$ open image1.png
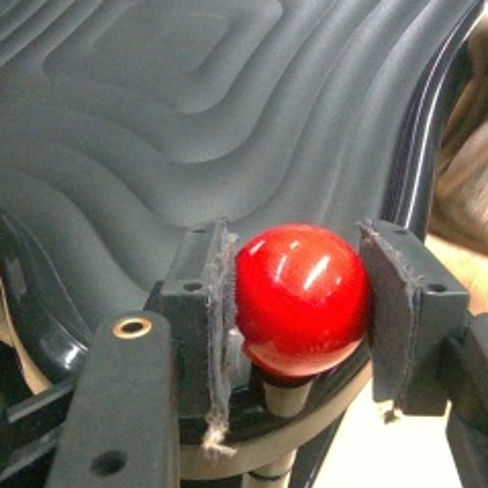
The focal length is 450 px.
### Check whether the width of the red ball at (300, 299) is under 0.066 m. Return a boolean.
true

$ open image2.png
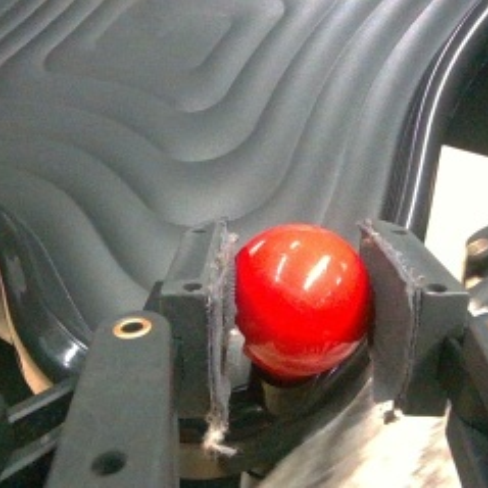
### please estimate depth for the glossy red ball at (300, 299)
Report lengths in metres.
Roughly 0.090 m.

